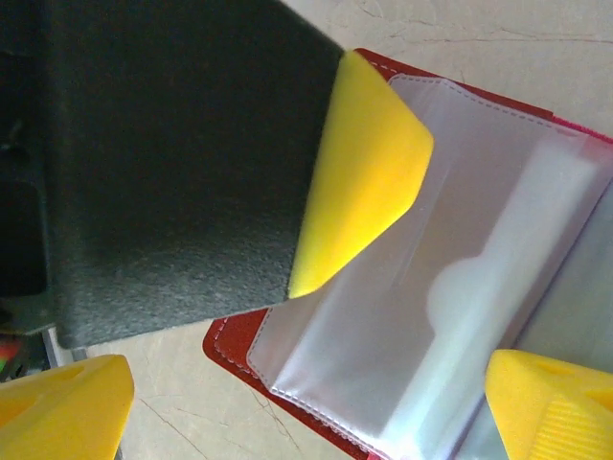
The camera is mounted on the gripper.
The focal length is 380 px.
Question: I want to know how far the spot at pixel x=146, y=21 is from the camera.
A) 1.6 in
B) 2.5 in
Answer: A

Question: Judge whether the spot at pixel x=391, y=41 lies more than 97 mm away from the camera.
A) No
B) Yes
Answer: B

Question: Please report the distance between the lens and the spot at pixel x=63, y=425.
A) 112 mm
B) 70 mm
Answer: B

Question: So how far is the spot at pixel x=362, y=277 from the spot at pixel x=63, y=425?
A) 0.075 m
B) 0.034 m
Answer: A

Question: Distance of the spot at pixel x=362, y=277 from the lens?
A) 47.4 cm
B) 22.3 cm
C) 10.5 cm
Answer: C

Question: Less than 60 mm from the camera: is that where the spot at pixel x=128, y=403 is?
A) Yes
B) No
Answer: B

